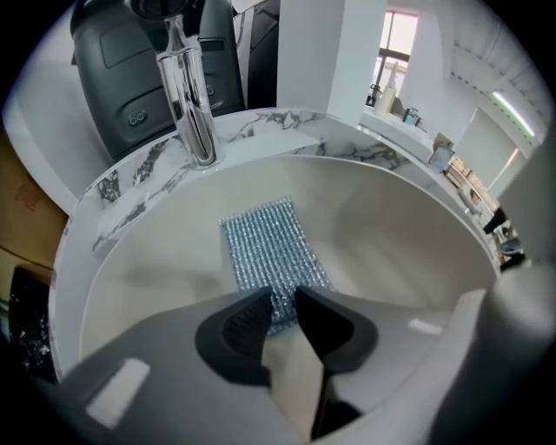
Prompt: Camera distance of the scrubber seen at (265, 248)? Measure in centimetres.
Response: Approx. 14.0 cm.

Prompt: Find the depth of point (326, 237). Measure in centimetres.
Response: Approx. 16.1 cm.

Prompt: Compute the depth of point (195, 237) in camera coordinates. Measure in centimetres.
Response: Approx. 12.7 cm.

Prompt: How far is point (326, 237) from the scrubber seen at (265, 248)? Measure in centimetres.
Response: Approx. 7.8 cm.

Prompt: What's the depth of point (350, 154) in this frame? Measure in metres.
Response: Approx. 0.187 m.

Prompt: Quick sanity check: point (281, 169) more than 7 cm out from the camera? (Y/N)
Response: Y.

